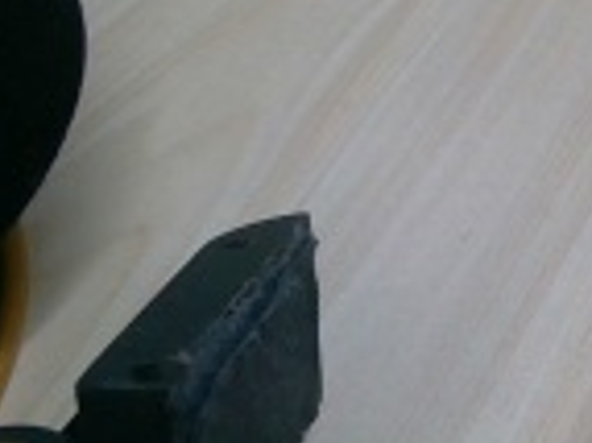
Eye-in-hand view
Measured from the camera, the closer of pixel (x=585, y=287) and pixel (x=329, y=117) is pixel (x=585, y=287).
Measured from the camera, the closer of pixel (x=93, y=424) and pixel (x=188, y=10) is pixel (x=93, y=424).
The distance from pixel (x=188, y=10) to pixel (x=93, y=424) is 20.7 cm.
Measured in 3D, the distance from pixel (x=163, y=175) to pixel (x=72, y=209) is 2.1 cm.
From where the picture was taken, pixel (x=163, y=175) is about 22.8 cm away.
The depth of pixel (x=72, y=209) is 22.5 cm.
From the lens, pixel (x=387, y=117) is about 23.0 cm away.
